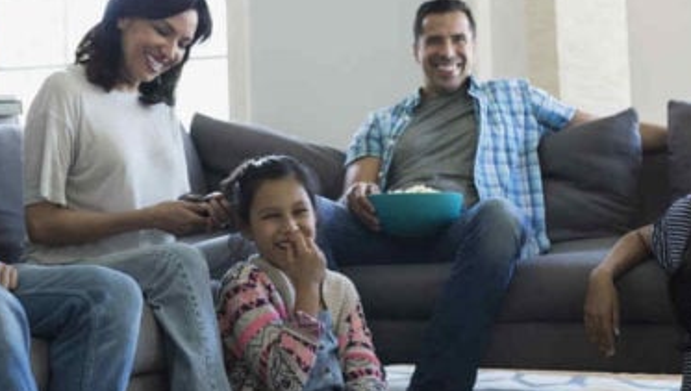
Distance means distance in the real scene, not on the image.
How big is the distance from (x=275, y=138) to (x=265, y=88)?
5.15ft

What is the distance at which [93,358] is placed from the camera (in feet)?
7.05

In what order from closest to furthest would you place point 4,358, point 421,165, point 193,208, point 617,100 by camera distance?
1. point 4,358
2. point 193,208
3. point 421,165
4. point 617,100

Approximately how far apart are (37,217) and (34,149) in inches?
5.4

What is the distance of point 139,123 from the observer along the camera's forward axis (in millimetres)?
2716

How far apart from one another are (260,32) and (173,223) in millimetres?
2700

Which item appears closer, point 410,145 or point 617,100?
point 410,145

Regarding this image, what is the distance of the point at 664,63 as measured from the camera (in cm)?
497

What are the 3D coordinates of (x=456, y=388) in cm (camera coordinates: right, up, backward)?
(24, -41, -282)

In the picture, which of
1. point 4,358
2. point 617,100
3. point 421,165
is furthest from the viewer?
point 617,100

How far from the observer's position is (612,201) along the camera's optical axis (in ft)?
11.2

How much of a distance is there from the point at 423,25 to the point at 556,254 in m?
0.81

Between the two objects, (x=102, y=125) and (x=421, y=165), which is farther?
(x=421, y=165)

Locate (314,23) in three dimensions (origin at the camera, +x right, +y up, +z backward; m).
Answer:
(-0.12, 0.66, -5.03)

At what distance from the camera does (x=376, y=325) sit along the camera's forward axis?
3.11m

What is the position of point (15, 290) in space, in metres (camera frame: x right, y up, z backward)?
(-0.57, -0.16, -2.26)

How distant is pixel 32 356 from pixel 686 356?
1.20 m

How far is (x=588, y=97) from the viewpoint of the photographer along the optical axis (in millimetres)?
4639

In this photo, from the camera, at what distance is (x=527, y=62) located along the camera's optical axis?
4.98m

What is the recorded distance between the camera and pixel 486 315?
9.46 feet

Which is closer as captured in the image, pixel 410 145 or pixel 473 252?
pixel 473 252

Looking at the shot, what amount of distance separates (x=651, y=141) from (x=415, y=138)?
2.06ft

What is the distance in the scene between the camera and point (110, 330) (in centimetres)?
216
